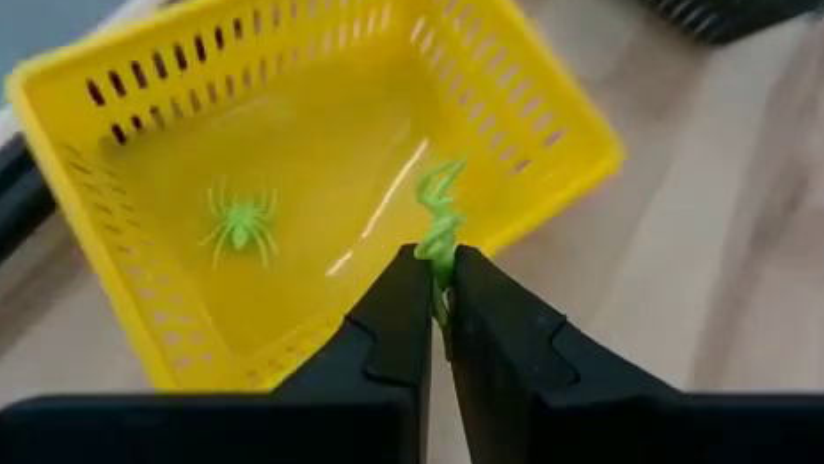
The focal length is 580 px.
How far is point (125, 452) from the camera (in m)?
0.035
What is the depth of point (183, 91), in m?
0.201
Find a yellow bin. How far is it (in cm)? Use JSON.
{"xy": [134, 114], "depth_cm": 19.6}
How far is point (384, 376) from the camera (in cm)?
6.0
